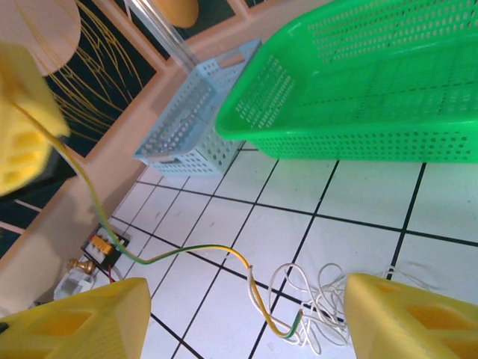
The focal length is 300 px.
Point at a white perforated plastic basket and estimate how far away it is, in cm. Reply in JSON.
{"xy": [188, 157], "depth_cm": 49.4}
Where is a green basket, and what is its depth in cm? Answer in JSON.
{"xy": [361, 80], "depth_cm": 44.3}
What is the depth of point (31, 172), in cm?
11.2
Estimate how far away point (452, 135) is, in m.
0.241
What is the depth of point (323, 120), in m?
0.441
